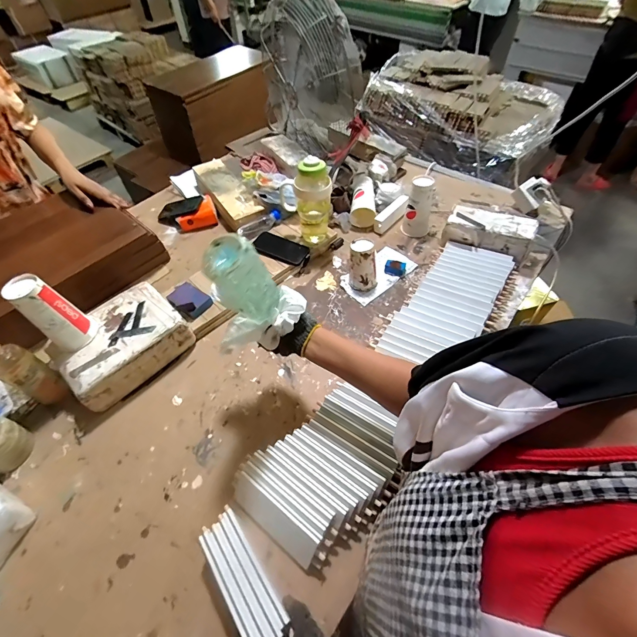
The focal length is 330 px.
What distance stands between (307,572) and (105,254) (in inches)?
34.39

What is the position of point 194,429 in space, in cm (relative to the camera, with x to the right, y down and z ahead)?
(-26.3, 23.4, 70.2)

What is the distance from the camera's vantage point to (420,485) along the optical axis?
0.314m

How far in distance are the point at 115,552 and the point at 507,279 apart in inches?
40.93

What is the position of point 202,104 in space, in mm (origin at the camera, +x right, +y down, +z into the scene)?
(-609, -1128, 1751)

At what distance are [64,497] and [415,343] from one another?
76.5 cm

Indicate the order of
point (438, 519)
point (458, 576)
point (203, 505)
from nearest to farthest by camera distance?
point (458, 576)
point (438, 519)
point (203, 505)

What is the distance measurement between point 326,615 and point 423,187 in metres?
0.993

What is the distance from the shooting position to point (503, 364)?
0.859ft

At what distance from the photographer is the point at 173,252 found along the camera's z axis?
1.048 metres

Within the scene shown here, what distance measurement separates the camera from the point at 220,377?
785mm

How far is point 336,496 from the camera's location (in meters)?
0.557

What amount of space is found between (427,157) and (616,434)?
1.892m

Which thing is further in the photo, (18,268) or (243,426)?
(18,268)

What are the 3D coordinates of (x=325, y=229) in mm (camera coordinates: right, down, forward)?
(23, -281, 1052)

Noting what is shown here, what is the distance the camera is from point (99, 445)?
0.692 meters

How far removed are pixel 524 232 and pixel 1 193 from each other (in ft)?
4.577

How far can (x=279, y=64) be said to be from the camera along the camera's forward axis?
47.46 inches

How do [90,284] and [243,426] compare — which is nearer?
[243,426]

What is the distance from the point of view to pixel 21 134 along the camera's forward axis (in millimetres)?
1005

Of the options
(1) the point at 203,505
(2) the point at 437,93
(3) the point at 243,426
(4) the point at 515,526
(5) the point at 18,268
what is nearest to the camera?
(4) the point at 515,526

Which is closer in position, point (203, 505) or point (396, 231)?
point (203, 505)

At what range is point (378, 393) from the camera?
0.525 meters
